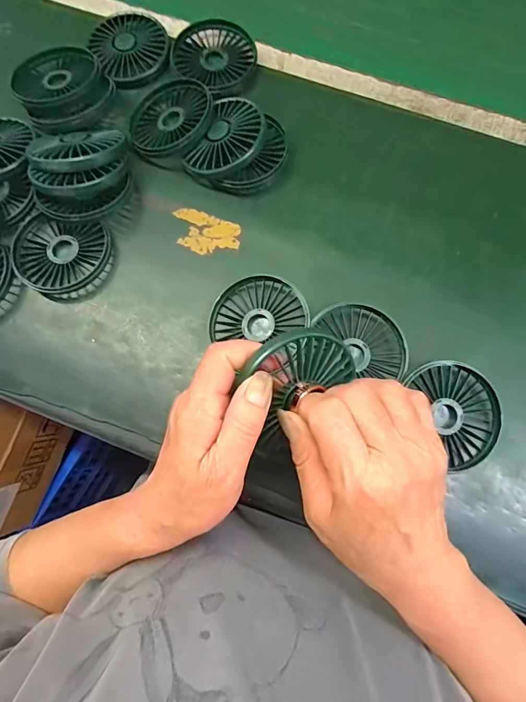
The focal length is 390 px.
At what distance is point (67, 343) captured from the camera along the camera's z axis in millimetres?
342

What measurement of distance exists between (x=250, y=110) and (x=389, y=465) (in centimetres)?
33.9

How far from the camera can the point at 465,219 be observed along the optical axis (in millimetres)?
365

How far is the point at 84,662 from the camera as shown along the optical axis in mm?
185

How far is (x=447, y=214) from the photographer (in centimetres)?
36.7

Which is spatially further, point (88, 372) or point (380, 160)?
point (380, 160)

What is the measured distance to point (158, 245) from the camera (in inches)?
14.47

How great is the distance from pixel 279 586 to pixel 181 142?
0.38m

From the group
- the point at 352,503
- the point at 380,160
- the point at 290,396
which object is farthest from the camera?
the point at 380,160

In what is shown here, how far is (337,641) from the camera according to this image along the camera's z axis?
0.701ft

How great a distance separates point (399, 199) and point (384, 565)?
318mm

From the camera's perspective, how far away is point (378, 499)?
186 mm

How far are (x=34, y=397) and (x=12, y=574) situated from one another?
5.48 inches

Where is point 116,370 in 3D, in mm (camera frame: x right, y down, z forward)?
(-130, 17, 341)

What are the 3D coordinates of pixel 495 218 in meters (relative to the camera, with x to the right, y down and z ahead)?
(0.218, -0.124, 0.362)

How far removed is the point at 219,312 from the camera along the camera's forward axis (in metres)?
0.35

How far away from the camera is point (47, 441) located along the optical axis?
570 millimetres

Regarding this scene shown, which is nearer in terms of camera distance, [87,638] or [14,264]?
[87,638]

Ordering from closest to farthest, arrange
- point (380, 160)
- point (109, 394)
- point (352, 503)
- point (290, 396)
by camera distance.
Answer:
1. point (352, 503)
2. point (290, 396)
3. point (109, 394)
4. point (380, 160)

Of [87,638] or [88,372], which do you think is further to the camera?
[88,372]

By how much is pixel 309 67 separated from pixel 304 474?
41.2 cm

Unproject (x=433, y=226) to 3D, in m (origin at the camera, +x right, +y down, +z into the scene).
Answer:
(0.161, -0.118, 0.365)

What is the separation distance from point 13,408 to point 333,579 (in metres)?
0.43
